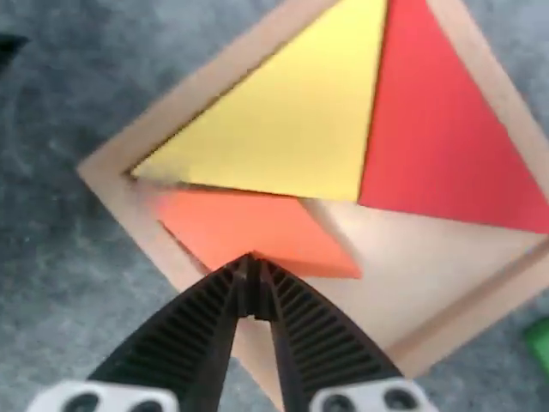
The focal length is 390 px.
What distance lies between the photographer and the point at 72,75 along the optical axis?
120 mm

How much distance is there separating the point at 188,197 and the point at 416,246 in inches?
3.04

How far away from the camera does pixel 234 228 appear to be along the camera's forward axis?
0.404 ft

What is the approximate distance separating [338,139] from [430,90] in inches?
1.20

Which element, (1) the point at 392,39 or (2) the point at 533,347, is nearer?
(1) the point at 392,39

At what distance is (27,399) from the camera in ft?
0.45

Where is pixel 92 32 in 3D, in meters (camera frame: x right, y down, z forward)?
(-0.054, -0.051, 0.119)

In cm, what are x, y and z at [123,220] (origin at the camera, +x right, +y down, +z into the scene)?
(-4.4, 0.6, 11.9)

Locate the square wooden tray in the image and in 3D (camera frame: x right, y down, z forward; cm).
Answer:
(101, 174), at (-5.0, -0.8, 11.7)

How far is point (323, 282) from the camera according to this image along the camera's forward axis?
0.13m

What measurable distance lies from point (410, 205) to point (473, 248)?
0.03 m

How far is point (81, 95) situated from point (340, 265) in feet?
0.32

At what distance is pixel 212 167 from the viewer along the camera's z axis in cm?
11.8

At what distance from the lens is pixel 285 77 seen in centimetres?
11.4

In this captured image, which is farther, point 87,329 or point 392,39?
point 87,329

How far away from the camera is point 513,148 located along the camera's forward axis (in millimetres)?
120

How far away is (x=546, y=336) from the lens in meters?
0.13
